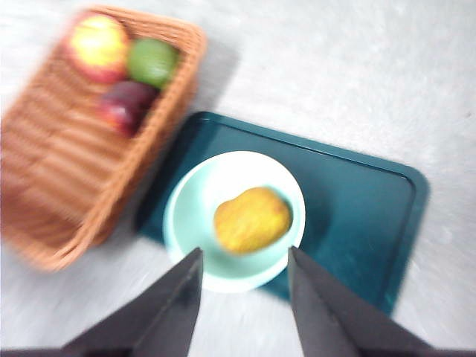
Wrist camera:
Input: narrower than 0.1m, the green fruit seen at (152, 62)? Answer yes or no.
Output: Yes.
Input: i need the depth for the golden fruit seen at (252, 220)
Output: Around 0.286m.
Input: Need depth of the green fruit seen at (152, 62) from the camera.
Output: Around 0.358m.
Input: What width must the gripper clear to close on the golden fruit seen at (252, 220)?
Output: Around 0.069m.
Input: Roughly how far is the bowl seen at (190, 216) from the green fruit seen at (152, 62) in the actual scene?
Output: Around 0.171m.
Input: In this picture, how far from the camera is the bowl seen at (190, 216)?
Output: Around 0.314m.
